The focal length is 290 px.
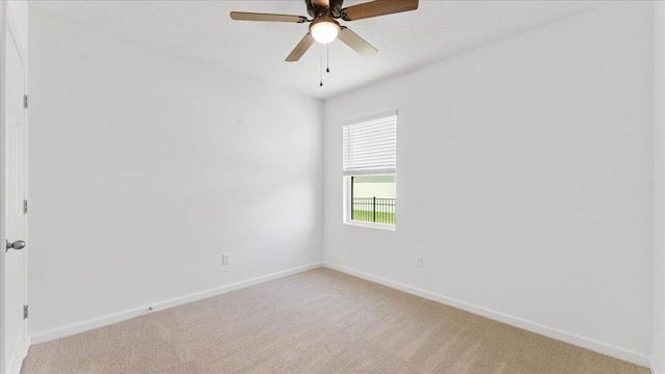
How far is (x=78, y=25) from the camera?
248 centimetres

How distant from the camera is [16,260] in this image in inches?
74.4

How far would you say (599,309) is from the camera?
2217 millimetres

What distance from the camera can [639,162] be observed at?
2.07m

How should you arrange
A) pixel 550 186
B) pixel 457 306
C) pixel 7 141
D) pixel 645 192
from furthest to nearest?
1. pixel 457 306
2. pixel 550 186
3. pixel 645 192
4. pixel 7 141

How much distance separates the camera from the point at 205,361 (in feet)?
6.84

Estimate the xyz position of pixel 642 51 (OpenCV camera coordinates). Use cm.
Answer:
(217, -95, 206)

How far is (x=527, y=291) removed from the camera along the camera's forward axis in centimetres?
255

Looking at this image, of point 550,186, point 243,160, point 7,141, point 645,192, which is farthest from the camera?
point 243,160

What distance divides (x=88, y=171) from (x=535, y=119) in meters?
3.84

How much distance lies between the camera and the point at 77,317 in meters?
2.46

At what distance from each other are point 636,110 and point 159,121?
13.0ft

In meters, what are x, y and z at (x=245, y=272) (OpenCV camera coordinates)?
(-1.06, 1.04, 3.59)

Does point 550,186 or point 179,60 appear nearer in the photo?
point 550,186

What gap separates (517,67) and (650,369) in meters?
2.43

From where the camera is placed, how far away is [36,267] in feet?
7.50

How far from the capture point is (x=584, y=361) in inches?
82.3

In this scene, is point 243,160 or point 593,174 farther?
point 243,160

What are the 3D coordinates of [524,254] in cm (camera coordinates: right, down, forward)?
(168, 59, 258)

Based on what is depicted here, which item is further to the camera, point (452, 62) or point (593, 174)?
point (452, 62)

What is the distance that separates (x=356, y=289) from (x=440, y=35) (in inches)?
110

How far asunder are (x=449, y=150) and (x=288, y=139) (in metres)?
2.09

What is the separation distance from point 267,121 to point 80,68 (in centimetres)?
186
